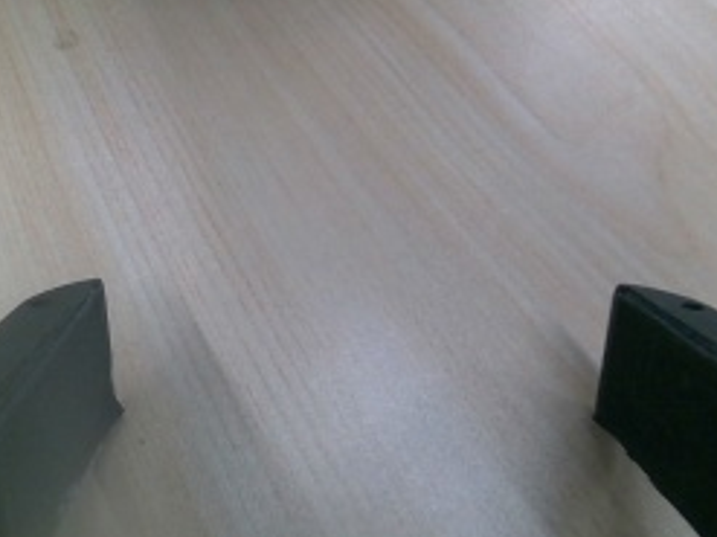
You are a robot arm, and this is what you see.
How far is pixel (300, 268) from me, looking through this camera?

approx. 116 millimeters

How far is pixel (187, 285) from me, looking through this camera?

approx. 112 millimeters

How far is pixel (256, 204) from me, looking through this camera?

approx. 123 millimeters

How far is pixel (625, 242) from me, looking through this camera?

approx. 125 millimeters

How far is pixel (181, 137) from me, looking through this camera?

approx. 129 millimeters

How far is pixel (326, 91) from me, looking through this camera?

approx. 139 millimeters

